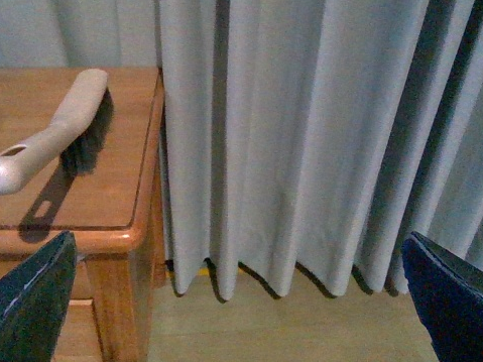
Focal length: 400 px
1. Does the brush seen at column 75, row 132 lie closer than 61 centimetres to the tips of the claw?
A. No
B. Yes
B
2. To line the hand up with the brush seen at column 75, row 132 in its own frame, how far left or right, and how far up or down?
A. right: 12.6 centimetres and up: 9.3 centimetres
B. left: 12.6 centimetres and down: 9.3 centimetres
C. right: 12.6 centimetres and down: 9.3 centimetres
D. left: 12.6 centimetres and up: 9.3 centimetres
B
